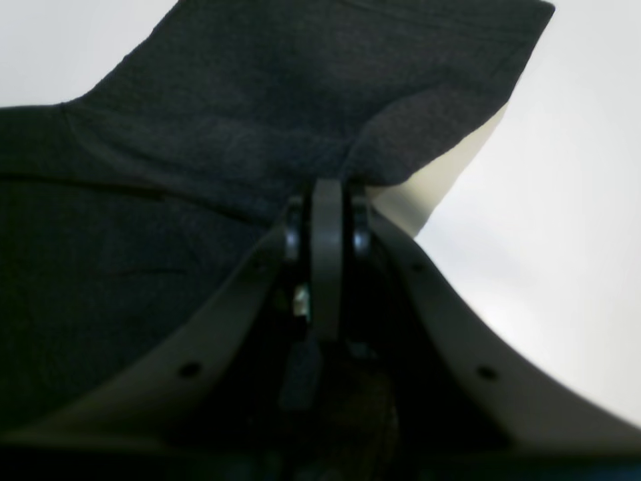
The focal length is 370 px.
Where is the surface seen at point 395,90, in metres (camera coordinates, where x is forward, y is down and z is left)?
(0.155, -0.064, -0.032)

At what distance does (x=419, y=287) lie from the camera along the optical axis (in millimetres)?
77

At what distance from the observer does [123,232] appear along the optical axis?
166 mm

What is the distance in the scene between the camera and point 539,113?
6.95 inches

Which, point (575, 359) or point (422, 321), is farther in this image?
point (575, 359)

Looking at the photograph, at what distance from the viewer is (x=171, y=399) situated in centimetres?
5.3

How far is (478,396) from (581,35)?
0.685 ft

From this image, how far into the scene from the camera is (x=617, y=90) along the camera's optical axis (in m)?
0.17

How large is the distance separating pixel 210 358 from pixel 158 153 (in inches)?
5.15

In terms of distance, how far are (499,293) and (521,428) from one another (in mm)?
145

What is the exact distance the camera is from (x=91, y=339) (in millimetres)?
158

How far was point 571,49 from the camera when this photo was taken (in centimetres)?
17.7

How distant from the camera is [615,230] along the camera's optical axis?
16.7 centimetres

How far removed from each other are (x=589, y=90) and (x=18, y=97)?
308mm

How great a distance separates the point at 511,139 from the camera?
17.8cm

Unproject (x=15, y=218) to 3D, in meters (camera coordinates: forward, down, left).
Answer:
(0.173, -0.010, 0.140)

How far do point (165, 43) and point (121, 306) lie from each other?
12.1 centimetres

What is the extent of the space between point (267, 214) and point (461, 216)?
98 millimetres

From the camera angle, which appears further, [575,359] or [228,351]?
[575,359]

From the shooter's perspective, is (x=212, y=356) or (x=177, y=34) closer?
(x=212, y=356)

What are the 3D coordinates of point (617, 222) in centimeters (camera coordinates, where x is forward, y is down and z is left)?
(16.8, -0.9, -14.2)
